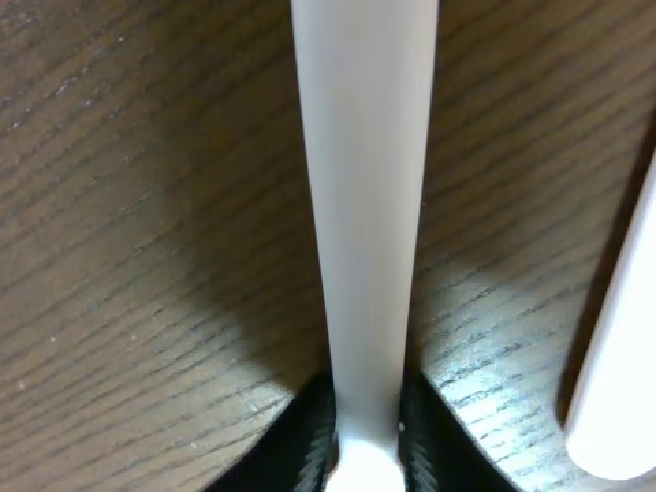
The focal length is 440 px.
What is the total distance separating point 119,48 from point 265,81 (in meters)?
0.026

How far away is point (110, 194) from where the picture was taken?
8.8 cm

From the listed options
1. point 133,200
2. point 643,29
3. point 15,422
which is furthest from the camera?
point 15,422

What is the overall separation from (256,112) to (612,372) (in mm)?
86

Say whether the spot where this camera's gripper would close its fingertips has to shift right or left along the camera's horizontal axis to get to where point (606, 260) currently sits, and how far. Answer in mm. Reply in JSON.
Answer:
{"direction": "right", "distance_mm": 45}

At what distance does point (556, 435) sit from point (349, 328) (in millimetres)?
54

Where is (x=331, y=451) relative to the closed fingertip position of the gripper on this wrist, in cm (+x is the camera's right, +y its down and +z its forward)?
(-0.7, 1.1, 0.3)

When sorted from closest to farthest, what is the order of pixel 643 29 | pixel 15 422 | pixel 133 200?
pixel 643 29 < pixel 133 200 < pixel 15 422

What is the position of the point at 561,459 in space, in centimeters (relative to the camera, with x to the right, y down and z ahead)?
(5.4, 4.9, 9.7)

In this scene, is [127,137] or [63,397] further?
[63,397]

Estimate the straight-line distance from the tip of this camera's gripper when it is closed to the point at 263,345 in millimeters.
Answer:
26

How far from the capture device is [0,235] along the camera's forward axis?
9.4cm

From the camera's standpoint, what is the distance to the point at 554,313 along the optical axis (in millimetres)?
85

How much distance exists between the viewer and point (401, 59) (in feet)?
0.234

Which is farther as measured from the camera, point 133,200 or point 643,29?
point 133,200

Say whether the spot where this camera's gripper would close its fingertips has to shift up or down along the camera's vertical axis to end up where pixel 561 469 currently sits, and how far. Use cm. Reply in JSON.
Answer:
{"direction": "down", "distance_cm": 1.7}

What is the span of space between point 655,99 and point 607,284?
0.035 meters

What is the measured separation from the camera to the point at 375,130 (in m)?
0.075

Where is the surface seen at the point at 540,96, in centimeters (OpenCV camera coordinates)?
(3.6, -2.6, 7.3)

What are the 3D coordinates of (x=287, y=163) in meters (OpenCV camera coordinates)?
(-0.007, -0.015, 0.082)

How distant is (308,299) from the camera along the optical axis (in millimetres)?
91

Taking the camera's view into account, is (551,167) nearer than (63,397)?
Yes

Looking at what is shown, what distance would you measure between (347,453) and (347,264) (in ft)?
0.147

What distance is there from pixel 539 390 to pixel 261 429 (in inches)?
2.46

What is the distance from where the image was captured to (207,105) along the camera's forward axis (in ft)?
0.263

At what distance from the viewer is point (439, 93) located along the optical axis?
7.5cm

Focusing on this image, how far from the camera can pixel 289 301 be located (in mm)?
91
